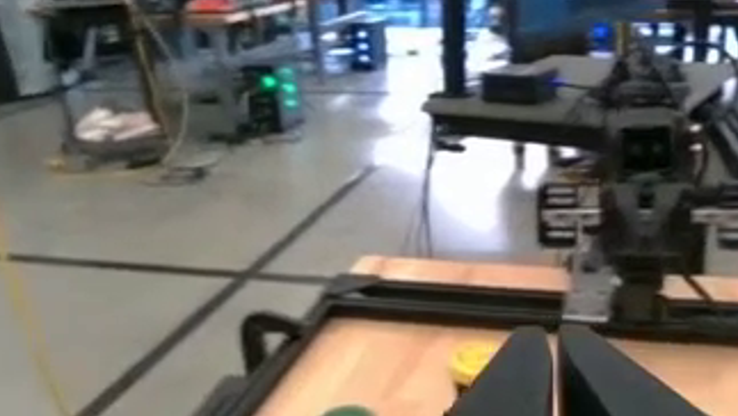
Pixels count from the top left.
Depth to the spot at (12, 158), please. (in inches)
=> 204 in
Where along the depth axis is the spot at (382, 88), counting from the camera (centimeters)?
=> 611 cm
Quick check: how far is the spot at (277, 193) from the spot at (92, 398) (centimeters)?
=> 192 cm
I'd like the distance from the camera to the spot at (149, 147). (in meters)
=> 4.93 m
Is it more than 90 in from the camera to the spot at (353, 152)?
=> Yes
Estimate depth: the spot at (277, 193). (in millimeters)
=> 4160 mm
